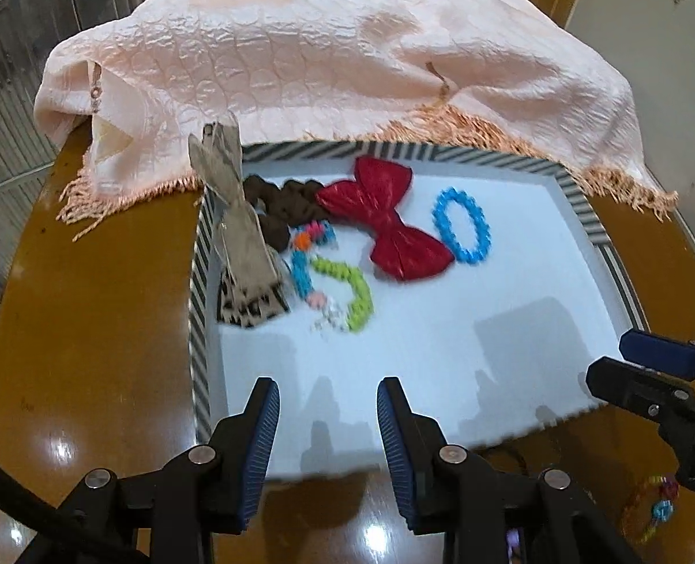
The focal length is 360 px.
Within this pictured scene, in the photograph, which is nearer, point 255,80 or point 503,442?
point 503,442

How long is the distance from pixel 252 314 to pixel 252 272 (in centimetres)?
3.0

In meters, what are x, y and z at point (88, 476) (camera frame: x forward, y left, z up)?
(0.059, 0.062, -0.046)

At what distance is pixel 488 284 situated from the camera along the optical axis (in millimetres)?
252

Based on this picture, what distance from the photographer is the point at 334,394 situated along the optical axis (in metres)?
0.20

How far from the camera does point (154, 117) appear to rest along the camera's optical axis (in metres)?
0.26

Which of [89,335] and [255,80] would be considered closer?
[89,335]

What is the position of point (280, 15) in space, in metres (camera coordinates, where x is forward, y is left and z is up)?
(0.245, 0.055, 0.238)

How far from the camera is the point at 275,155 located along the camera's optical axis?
0.849 feet

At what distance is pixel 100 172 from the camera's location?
0.768 ft

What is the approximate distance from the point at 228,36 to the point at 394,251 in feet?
0.78

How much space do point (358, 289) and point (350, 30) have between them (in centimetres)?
24.1

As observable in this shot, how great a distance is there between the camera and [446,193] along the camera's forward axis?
283 millimetres

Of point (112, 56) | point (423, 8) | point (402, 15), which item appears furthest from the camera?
point (423, 8)

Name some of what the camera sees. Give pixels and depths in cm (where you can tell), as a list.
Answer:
- peach fringed cloth (330,53): 28.0 cm
- blue bead bracelet (462,225)
- round brown table (99,314): 20.5 cm
- small colourful bracelet (649,509)
- multicolour bead bracelet (335,284)
- leopard-print ribbon (243,232): 20.1 cm

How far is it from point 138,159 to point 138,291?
0.12 m

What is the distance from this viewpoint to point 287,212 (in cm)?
23.6

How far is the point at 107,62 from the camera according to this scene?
9.13 inches
